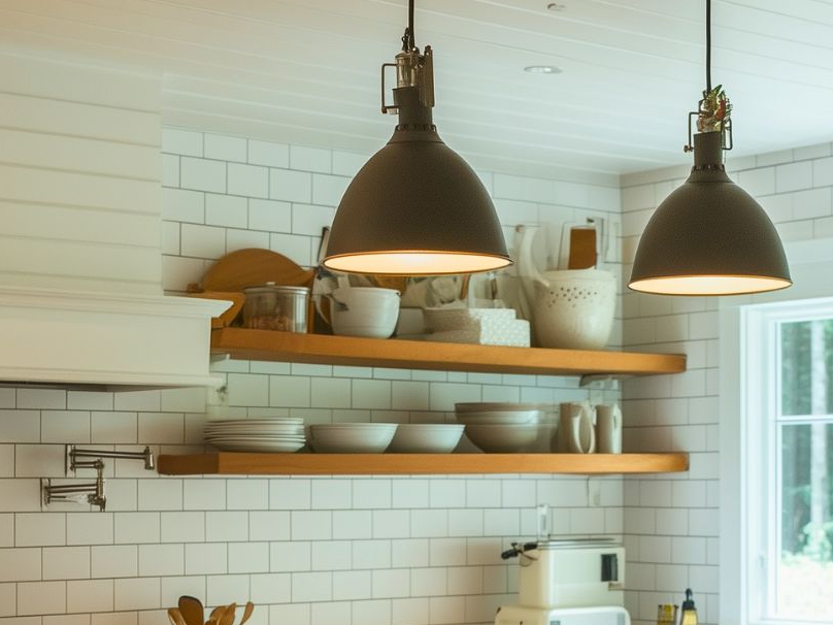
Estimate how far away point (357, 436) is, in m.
5.582
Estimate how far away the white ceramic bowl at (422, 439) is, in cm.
580.5
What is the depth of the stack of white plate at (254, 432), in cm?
537.5
